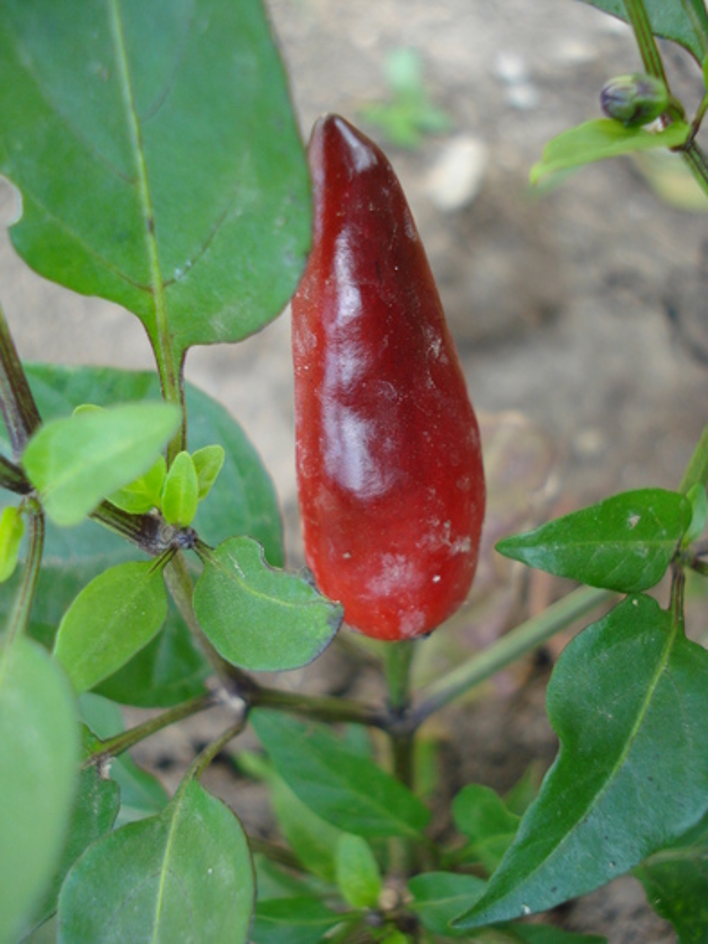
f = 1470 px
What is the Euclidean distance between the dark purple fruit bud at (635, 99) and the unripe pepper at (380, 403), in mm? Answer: 41 millimetres
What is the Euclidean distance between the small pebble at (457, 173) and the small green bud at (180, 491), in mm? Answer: 192 millimetres
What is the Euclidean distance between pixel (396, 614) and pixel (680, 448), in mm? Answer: 143 millimetres
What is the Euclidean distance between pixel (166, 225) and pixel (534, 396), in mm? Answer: 162 millimetres
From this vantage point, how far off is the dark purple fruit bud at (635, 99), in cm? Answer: 15.3 centimetres
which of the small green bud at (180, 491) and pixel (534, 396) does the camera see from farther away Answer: pixel (534, 396)
